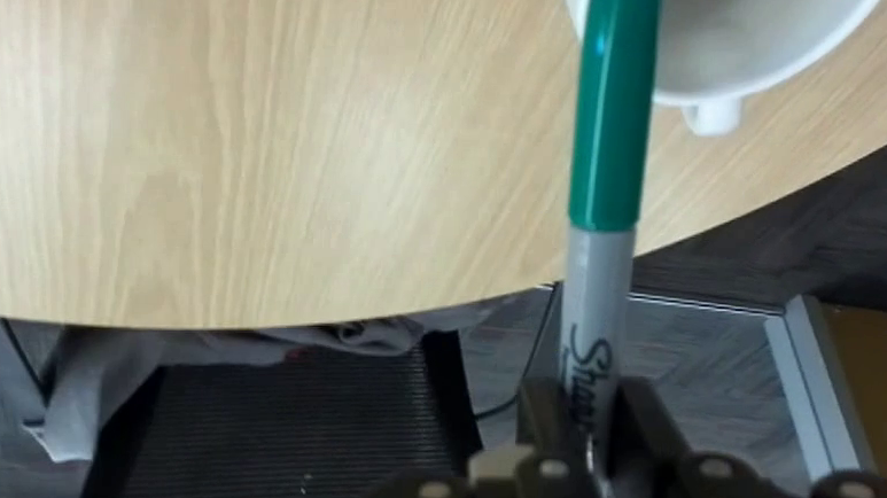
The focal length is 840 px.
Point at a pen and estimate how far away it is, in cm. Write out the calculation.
Pixel: (620, 37)
Edge pixels: (570, 195), (640, 202)
Size in pixels = sqrt((640 - 570)^2 + (202 - 195)^2) = 70 px
True size ≈ 1.3 cm
Depth = focal length * true size / size in pixels = 840 * 1.3 / 70 = 15.6 cm
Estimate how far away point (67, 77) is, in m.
0.366
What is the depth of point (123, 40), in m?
0.351
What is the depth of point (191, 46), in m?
0.356
